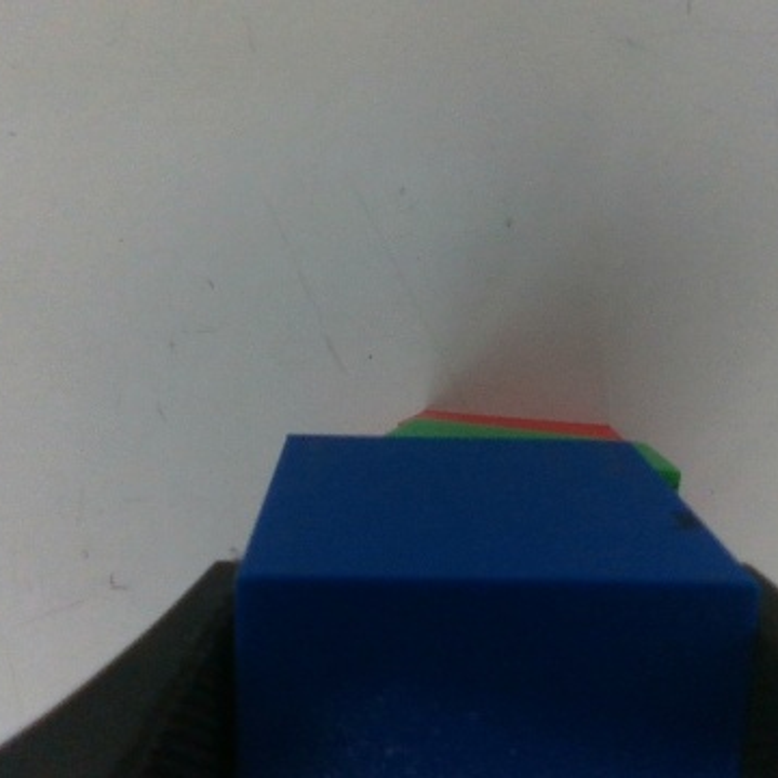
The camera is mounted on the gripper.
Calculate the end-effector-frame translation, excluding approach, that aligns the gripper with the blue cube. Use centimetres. Right: 0.3 centimeters / up: 0.9 centimeters
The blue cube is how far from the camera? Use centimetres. 11.3 centimeters
